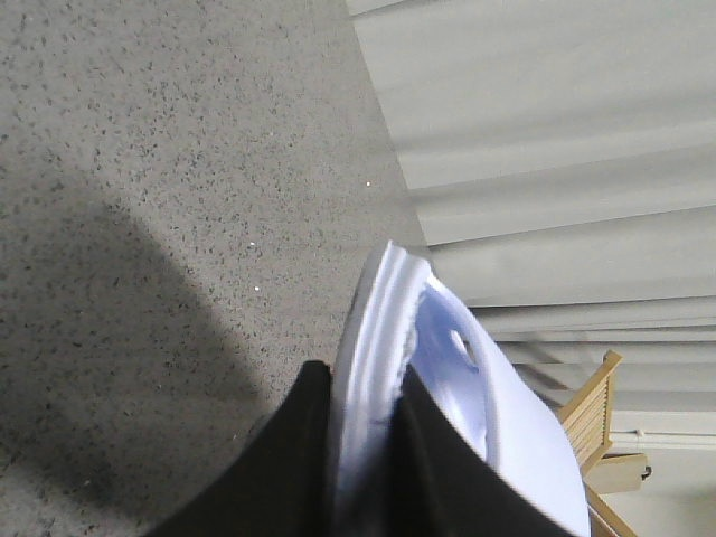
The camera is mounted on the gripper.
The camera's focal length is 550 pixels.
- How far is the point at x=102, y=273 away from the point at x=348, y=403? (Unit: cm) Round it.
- ~16 cm
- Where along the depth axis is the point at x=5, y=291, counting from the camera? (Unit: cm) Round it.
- The depth is 18 cm.
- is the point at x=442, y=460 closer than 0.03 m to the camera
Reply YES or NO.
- NO
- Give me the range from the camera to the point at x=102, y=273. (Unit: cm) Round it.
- 22 cm or so.
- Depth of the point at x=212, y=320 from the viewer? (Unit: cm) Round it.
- The depth is 29 cm.
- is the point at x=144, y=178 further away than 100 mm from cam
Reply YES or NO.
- YES
